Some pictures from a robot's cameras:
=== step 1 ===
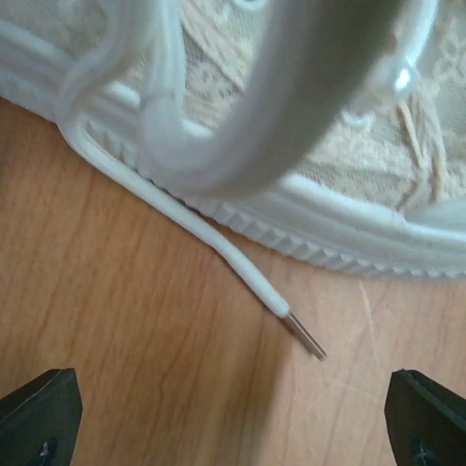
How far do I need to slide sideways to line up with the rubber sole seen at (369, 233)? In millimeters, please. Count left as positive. -31
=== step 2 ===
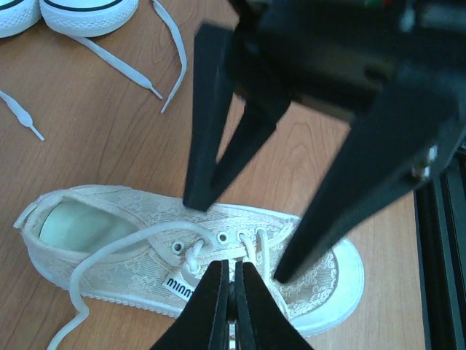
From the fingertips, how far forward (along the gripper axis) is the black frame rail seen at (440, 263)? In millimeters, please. 153
